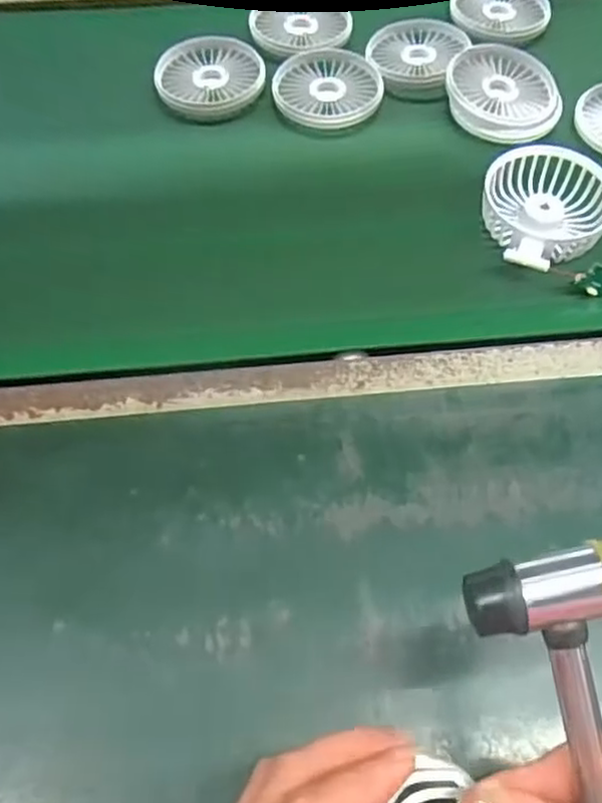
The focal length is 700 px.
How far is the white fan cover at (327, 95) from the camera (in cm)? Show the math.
Opposite edges: (270, 91), (385, 91)
Physical size ≈ 9.2 cm
Size in the image = 385 - 270 = 115 px
Depth = focal length · physical size / size in the image = 700 · 9.2 / 115 = 56.0 cm
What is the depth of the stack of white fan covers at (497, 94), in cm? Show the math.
Opposite edges: (446, 94), (561, 94)
Physical size ≈ 9.0 cm
Size in the image = 561 - 446 = 115 px
Depth = focal length · physical size / size in the image = 700 · 9.0 / 115 = 54.8 cm
